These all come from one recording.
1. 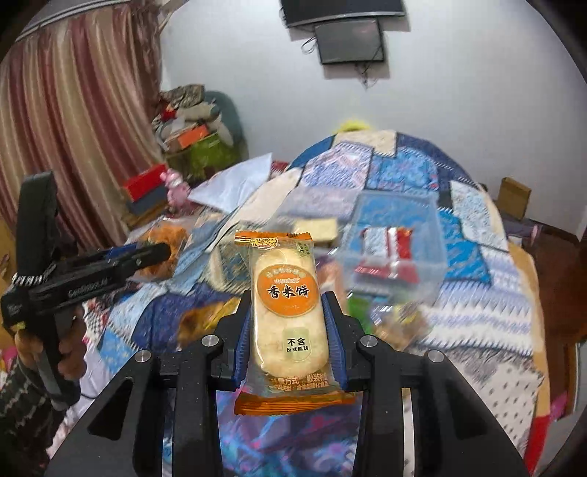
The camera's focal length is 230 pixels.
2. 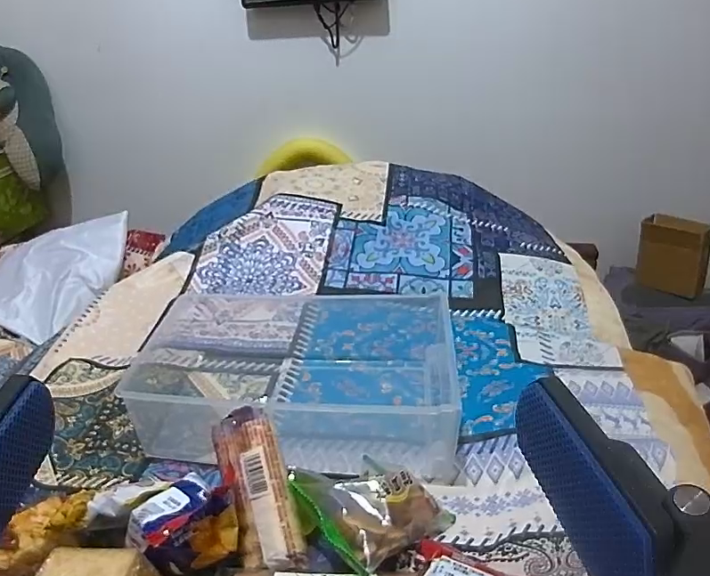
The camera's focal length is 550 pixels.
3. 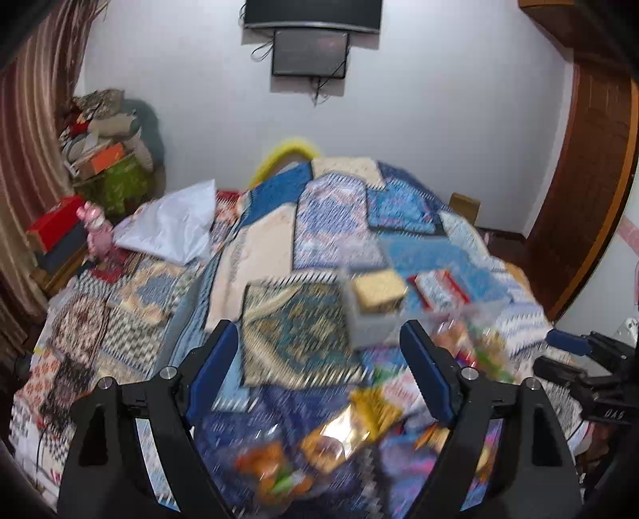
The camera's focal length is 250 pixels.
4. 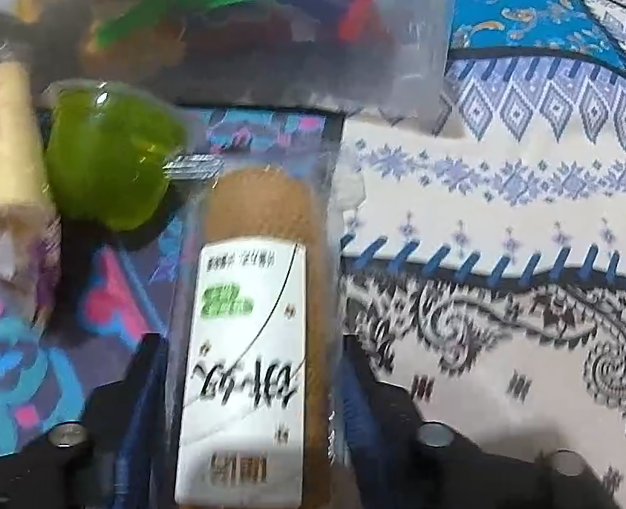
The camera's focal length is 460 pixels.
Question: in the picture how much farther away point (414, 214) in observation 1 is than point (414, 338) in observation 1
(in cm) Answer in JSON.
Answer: {"result_cm": 20.1}

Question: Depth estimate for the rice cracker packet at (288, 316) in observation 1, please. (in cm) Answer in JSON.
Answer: {"result_cm": 10.1}

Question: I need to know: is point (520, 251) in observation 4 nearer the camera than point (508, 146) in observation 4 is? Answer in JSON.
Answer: {"result": true}

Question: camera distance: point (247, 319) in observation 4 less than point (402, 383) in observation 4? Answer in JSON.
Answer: {"result": true}

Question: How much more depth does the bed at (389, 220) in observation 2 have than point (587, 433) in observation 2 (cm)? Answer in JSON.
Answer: {"result_cm": 67.9}

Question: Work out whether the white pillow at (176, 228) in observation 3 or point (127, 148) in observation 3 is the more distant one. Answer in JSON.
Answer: {"result": "point (127, 148) in observation 3"}

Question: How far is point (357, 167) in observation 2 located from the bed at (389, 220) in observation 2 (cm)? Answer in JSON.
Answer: {"result_cm": 15.9}

